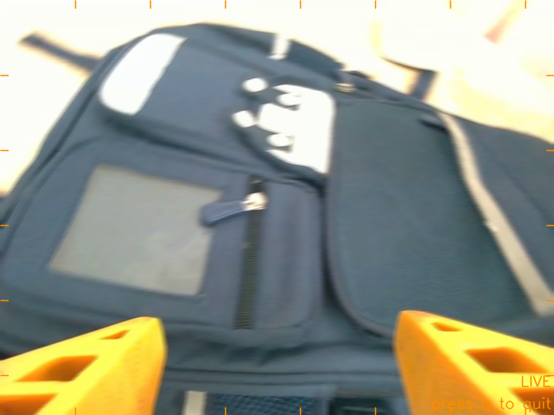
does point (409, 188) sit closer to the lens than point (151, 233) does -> Nope.
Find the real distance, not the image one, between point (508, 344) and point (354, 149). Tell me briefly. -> Best guess: 207 millimeters.
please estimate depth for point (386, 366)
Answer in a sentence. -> I'd estimate 176 millimeters.
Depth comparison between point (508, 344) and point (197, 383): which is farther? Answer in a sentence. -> That would be point (197, 383).
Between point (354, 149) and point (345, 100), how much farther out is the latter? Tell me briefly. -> by 52 millimeters
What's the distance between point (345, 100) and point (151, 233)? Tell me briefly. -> roughly 215 millimeters
